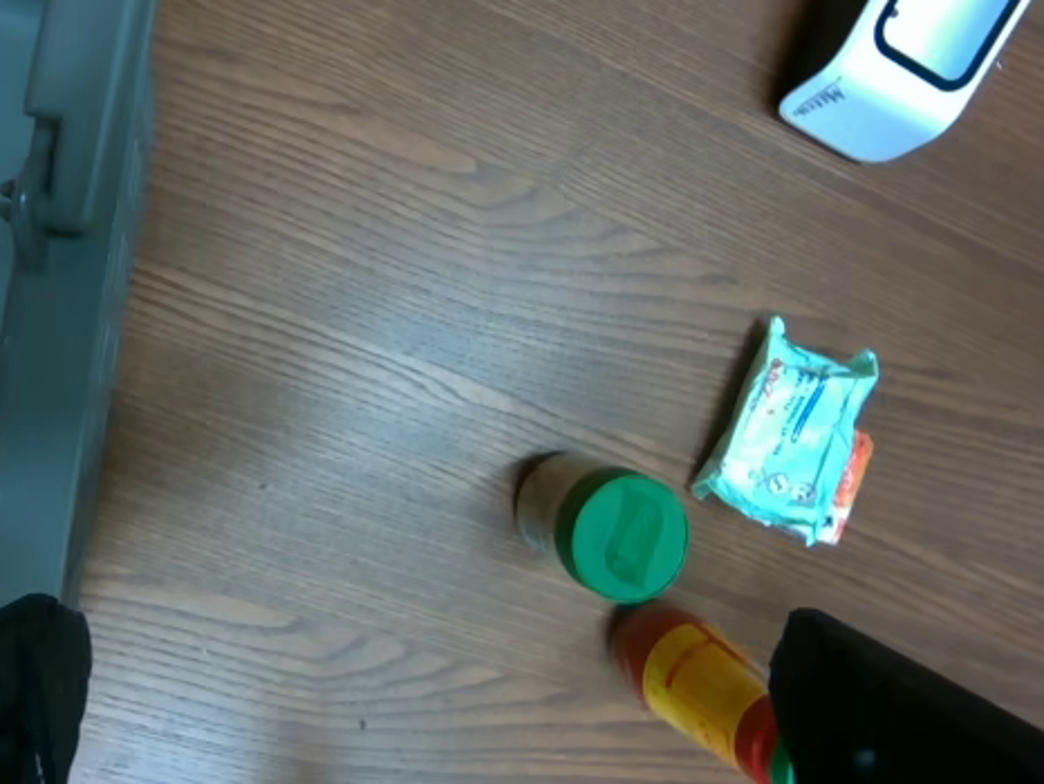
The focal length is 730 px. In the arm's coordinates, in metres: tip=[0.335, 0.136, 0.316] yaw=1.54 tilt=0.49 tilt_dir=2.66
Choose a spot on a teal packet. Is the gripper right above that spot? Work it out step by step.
Teal packet: at (771, 471)
Where the gripper would land: (288, 432)
Gap right in the image ~ 0.289 m
Gap up in the image ~ -0.023 m
Image right, in the arm's axes = (cos(yaw), sin(yaw)) = (cos(1.54), sin(1.54)) = (0.031, 1.000)
Image up, in the arm's axes = (-sin(yaw), cos(yaw)) = (-1.000, 0.031)
Move = gap right * image right + gap up * image up = 0.289 * (0.031, 1.000) + (-0.023) * (-1.000, 0.031) = (0.032, 0.288) m
Goal = tip + move = (0.335, 0.136) + (0.032, 0.288) = (0.367, 0.424) m
Length of the move = sqrt(0.032**2 + 0.288**2) = 0.290 m
Lined up (within 0.02 m)? 0.290 >= 0.02, so no
